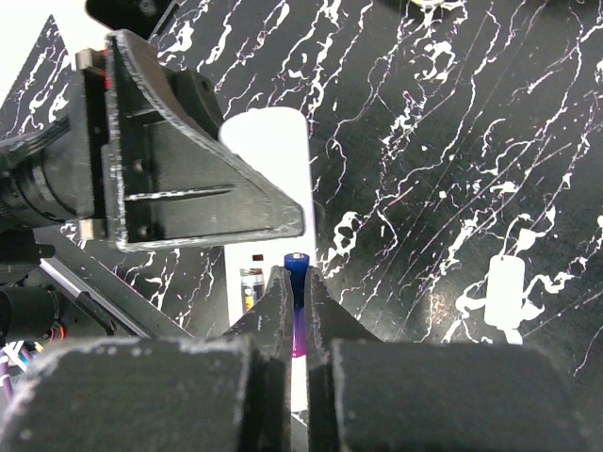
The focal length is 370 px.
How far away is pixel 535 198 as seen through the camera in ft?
1.05

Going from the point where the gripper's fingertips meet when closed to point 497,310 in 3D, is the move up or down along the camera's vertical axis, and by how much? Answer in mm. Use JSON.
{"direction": "down", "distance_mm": 50}

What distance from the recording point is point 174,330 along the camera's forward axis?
1.338ft

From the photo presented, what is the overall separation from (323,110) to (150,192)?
0.26 m

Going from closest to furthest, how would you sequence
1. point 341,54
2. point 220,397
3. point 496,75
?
point 220,397 < point 496,75 < point 341,54

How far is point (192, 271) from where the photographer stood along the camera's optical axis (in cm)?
40.9

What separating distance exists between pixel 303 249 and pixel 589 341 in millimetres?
279

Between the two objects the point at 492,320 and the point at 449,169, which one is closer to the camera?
the point at 492,320

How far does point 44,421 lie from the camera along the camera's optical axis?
3.0 cm

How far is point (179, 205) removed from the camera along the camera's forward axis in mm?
170

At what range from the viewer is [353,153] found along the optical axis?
373 millimetres

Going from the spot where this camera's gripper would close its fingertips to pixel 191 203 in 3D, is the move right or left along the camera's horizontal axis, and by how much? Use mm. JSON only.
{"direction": "left", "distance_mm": 50}

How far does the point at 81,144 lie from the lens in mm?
165

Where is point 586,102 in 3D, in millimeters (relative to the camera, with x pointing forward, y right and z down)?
(319, 246, -112)

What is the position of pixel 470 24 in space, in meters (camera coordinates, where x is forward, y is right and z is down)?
(0.356, 0.161, -0.200)

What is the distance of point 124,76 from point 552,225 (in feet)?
1.10

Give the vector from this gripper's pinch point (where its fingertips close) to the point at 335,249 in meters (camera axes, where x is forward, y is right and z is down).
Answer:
(0.217, 0.032, -0.001)

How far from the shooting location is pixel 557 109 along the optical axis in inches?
12.79

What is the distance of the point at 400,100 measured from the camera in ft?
1.20

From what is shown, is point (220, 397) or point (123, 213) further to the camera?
point (123, 213)

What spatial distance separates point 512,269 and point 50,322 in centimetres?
50.0

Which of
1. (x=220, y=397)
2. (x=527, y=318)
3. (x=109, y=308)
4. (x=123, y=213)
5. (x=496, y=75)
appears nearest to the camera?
(x=220, y=397)

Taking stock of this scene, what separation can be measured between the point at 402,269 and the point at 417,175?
0.09 metres

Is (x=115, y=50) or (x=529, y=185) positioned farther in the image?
(x=529, y=185)

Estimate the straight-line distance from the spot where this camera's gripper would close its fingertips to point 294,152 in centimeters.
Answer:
5.9

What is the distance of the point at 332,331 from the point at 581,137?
346 millimetres

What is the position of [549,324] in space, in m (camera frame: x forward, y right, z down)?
(0.306, 0.205, 0.079)
